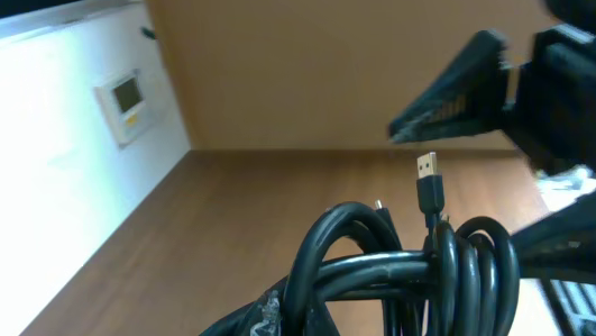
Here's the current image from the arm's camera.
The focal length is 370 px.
Depth reading at the gold-tipped plug at column 430, row 181?
18.3 cm

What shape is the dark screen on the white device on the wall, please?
Roughly rectangular.

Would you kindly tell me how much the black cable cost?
Sorry, the photo can't show that.

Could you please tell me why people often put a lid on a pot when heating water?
A lid keeps heat and steam in, so the water boils sooner.

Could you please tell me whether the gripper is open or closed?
It is open.

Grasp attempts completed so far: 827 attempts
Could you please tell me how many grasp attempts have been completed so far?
So far, 827 grasp attempts have been completed.

